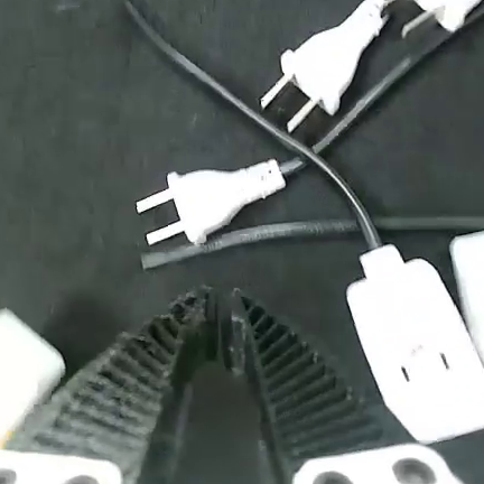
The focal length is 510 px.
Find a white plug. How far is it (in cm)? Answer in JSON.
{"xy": [320, 66], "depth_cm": 16.6}
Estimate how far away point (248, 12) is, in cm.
18.2
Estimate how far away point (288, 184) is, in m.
0.18
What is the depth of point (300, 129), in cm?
17.8
